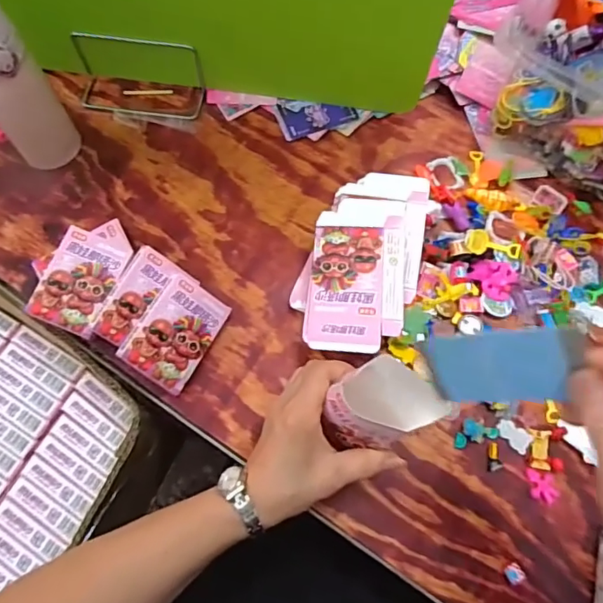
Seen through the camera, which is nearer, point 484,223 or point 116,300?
point 116,300

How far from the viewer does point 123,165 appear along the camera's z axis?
0.555 m

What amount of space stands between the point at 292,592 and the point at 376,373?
0.751ft

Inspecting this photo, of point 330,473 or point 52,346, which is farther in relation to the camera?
point 52,346

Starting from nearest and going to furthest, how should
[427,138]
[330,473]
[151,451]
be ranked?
[330,473] → [151,451] → [427,138]

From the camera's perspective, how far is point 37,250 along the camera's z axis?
522mm

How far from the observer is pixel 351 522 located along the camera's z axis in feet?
1.504

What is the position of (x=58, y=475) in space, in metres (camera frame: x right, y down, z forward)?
(-0.241, 0.166, 0.508)

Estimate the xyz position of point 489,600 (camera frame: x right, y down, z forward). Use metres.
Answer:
(0.147, 0.231, 0.444)

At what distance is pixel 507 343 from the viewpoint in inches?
11.68

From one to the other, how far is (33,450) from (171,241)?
0.250 meters

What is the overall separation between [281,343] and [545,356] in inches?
10.37

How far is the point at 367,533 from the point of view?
45.7cm

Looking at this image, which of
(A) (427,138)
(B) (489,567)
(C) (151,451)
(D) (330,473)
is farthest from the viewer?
(A) (427,138)

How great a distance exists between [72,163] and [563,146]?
546mm

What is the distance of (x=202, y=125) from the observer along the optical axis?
0.576 m

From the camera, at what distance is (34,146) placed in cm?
50.8

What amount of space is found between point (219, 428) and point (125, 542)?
0.125m

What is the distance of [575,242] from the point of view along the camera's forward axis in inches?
21.10

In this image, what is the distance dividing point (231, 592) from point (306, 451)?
0.503 ft

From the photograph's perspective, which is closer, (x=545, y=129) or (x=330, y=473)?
(x=330, y=473)

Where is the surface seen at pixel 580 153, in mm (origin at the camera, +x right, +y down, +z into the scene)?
(285, -156, 516)

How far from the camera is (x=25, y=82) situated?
0.455 metres
